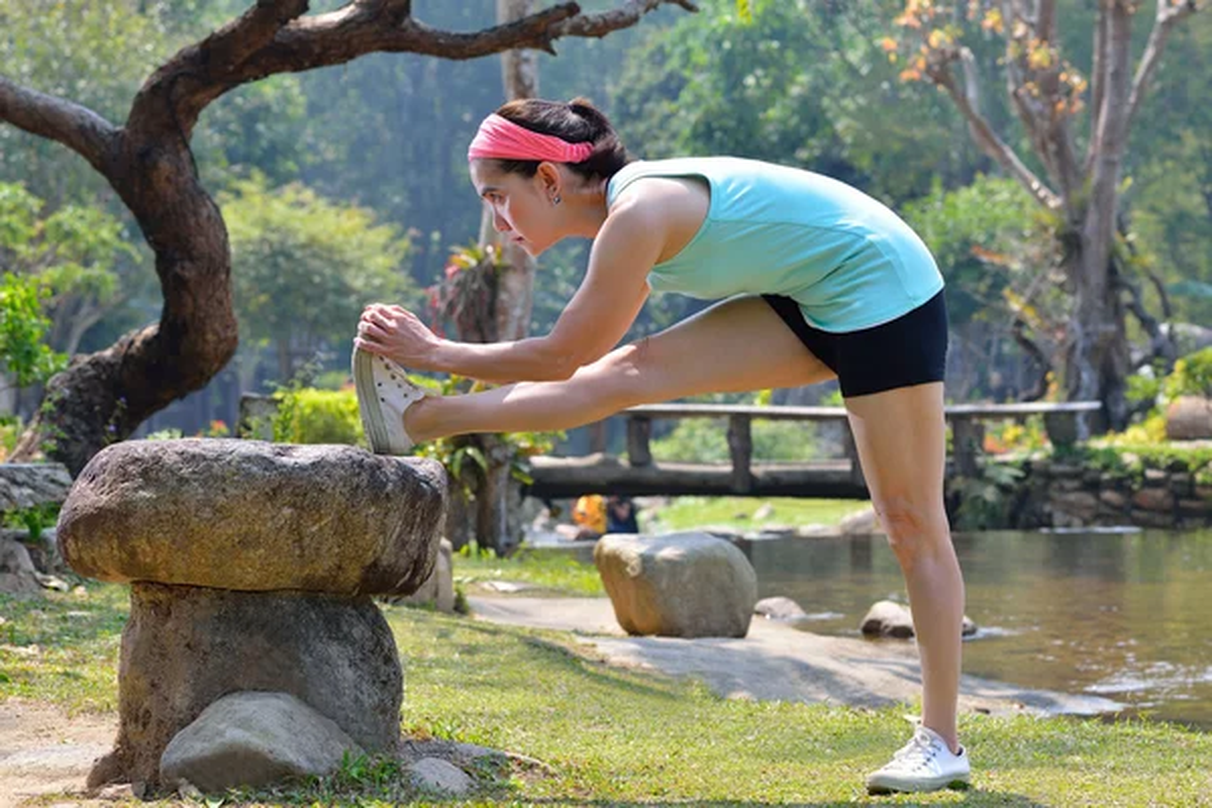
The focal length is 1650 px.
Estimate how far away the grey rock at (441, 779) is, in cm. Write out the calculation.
Edges: (406, 770), (476, 783)
Physical size ≈ 18.2 cm
Apparent size = √((476 - 406)² + (783 - 770)²) = 71 px
Depth = focal length · physical size / apparent size = 1650 · 18.2 / 71 = 423.0 cm
